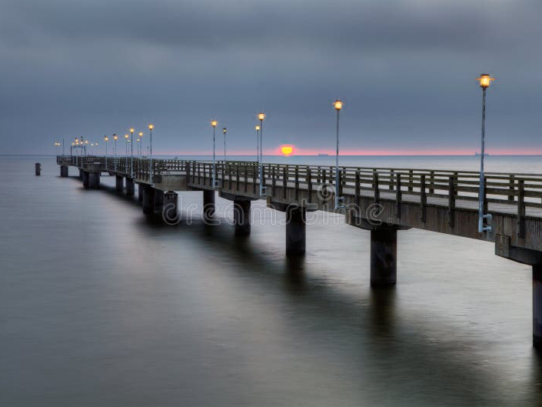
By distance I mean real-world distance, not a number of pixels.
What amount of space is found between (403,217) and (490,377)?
24.1ft

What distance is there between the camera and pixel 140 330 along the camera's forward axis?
2573cm

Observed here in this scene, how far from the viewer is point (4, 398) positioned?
19263mm

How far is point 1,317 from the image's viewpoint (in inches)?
1093

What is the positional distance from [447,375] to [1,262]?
89.9 ft

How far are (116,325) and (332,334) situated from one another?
7.16 meters

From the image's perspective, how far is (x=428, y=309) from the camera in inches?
1131

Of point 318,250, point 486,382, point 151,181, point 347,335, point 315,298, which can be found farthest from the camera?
point 151,181

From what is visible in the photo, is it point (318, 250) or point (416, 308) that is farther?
point (318, 250)

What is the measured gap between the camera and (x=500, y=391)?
19.4 meters

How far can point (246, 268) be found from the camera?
3867 cm

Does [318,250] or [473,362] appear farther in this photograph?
[318,250]

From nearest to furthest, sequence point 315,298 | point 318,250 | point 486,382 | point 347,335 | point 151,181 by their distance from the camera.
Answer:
point 486,382 → point 347,335 → point 315,298 → point 318,250 → point 151,181

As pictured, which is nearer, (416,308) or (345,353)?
(345,353)

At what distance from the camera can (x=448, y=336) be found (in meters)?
24.7

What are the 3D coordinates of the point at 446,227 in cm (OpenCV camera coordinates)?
(525, 71, 2386)

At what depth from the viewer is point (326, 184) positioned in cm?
3351

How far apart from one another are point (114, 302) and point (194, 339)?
6.80m

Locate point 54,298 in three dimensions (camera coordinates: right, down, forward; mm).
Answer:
(-8379, 3698, 31047)

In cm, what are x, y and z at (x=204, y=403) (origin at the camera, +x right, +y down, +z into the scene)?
(-158, 471, 1883)

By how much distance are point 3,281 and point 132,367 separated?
52.1 feet

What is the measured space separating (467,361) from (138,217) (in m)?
48.7

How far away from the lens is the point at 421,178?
25.2 m
